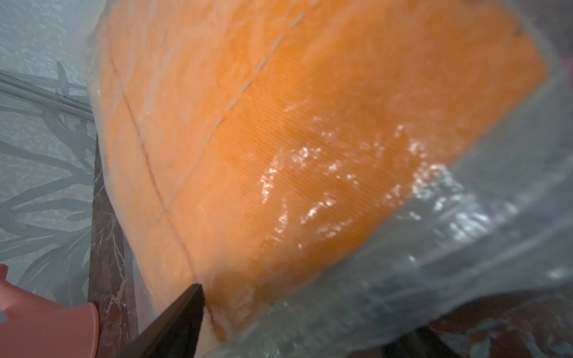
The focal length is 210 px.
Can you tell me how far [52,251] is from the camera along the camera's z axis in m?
0.416

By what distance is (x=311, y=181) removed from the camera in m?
0.064

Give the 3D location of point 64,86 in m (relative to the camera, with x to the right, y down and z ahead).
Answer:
(-0.570, -0.223, 0.525)

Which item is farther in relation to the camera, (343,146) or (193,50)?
(193,50)

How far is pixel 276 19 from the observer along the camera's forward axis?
0.067 metres

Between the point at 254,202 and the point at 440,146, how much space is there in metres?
0.057

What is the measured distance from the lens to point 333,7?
59 millimetres

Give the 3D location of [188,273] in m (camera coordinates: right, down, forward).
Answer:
(-0.048, 0.043, 0.100)

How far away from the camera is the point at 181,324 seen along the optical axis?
0.241ft

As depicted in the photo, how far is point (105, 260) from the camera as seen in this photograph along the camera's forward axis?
0.347 meters

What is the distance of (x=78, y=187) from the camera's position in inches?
19.68

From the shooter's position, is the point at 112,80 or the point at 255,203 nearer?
the point at 255,203

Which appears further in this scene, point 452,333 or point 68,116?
point 68,116

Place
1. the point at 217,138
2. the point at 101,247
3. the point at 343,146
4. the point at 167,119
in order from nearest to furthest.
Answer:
1. the point at 343,146
2. the point at 217,138
3. the point at 167,119
4. the point at 101,247

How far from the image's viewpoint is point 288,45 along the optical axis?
65mm

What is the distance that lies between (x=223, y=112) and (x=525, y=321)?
15.0 centimetres

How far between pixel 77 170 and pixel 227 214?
66.3 centimetres

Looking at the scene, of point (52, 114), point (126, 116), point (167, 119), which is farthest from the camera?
point (52, 114)

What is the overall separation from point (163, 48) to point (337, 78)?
103 millimetres

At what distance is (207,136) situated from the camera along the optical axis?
0.284 ft

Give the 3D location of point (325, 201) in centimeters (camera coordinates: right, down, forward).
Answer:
(1.2, 0.6, 6.3)

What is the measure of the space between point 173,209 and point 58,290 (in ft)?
1.700

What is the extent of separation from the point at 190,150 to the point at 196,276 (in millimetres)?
55
